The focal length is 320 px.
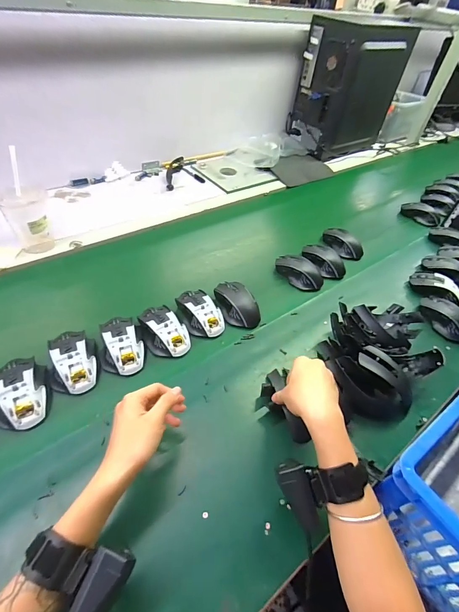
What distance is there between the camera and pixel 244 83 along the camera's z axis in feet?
3.571

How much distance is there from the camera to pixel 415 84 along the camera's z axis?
159.9 cm

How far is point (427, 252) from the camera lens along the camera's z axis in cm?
84.8

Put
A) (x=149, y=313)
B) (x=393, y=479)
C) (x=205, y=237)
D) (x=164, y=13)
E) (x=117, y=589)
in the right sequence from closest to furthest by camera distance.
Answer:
(x=117, y=589) → (x=393, y=479) → (x=149, y=313) → (x=205, y=237) → (x=164, y=13)

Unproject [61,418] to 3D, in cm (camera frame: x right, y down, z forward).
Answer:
(-24.8, 16.6, 47.6)

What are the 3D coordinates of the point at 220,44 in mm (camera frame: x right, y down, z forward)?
(-27, -815, 1004)

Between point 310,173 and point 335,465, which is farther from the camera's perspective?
point 310,173

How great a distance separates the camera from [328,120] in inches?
42.38

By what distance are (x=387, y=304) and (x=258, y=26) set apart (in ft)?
3.035

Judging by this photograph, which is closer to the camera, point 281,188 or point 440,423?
point 440,423

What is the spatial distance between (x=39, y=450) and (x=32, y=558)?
0.178m

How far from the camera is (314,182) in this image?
1102mm

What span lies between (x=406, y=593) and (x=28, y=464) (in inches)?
18.00

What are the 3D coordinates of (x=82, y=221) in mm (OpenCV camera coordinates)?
(-356, -204, 779)

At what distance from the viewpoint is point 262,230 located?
2.870 feet

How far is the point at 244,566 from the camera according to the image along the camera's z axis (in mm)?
373

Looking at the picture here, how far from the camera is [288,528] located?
1.313ft

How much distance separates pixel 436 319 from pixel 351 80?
798 mm

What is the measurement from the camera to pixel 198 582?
14.36 inches

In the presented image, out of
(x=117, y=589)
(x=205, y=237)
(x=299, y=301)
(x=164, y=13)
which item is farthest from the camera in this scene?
(x=164, y=13)

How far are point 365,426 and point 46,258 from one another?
69.9 centimetres

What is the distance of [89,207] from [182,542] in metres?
0.767

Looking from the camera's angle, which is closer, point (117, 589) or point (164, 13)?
point (117, 589)
